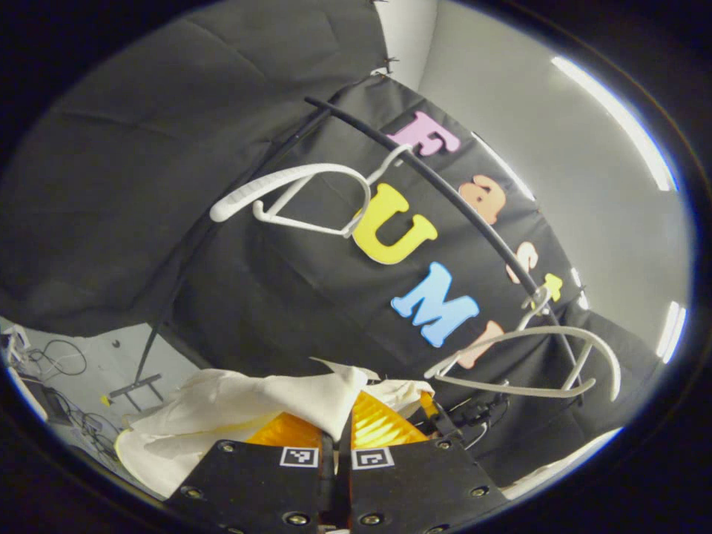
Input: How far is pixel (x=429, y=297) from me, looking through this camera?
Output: Approximately 1015 millimeters
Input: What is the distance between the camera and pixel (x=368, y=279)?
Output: Approximately 1008 millimeters
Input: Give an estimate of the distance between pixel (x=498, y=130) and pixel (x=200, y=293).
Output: Approximately 2496 millimeters
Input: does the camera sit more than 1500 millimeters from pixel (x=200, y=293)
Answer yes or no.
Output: No
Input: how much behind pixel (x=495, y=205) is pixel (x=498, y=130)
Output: Approximately 399 millimeters
